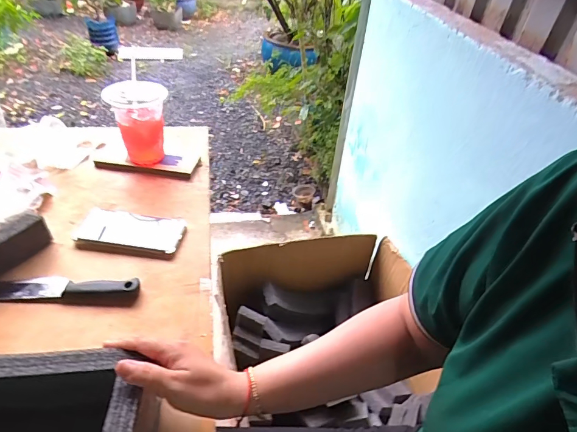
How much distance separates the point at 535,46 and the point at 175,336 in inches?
31.73

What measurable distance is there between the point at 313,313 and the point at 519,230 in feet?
2.977

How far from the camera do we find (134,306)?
0.533 metres

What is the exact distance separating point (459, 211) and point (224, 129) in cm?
220.8

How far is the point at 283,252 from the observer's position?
1.097 meters

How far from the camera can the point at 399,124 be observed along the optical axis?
3.548 ft

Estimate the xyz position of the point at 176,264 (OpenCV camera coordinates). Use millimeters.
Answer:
(-175, 76, 598)

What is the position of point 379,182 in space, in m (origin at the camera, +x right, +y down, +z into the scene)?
(0.286, -0.105, 1.203)

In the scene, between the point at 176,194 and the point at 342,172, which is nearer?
the point at 176,194

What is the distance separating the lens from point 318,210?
6.209 feet

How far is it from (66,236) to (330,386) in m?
0.483

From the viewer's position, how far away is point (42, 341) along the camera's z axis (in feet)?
1.604

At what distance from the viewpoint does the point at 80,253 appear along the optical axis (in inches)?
23.64

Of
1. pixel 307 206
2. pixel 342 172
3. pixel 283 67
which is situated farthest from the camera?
pixel 283 67

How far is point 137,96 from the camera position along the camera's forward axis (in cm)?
73.4

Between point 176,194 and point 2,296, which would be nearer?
point 2,296

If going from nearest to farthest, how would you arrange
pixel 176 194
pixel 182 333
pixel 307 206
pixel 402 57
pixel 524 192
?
pixel 524 192
pixel 182 333
pixel 176 194
pixel 402 57
pixel 307 206

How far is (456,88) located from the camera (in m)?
0.773

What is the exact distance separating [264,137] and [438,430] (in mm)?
2667

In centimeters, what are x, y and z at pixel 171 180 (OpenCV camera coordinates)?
(-23.4, -7.1, 76.5)

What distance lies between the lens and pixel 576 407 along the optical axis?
0.172 metres

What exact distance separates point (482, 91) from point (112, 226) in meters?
0.702

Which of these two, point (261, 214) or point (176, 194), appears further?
point (261, 214)
